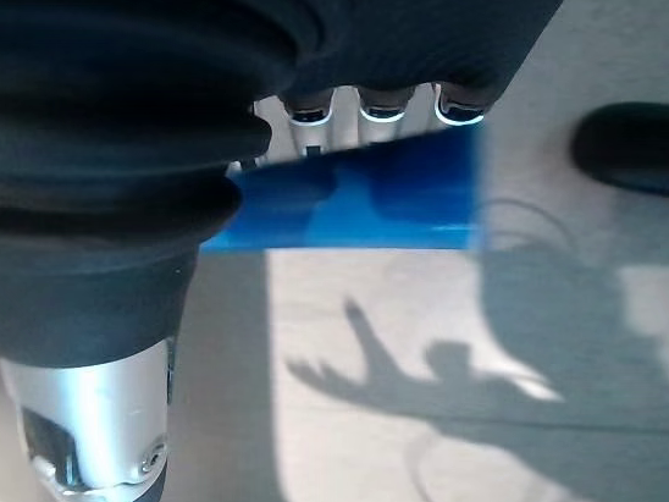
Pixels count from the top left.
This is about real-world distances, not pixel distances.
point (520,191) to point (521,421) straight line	9 inches
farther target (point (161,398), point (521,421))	point (521,421)
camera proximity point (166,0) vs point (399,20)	point (166,0)
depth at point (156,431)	4 inches
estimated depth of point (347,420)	17 inches
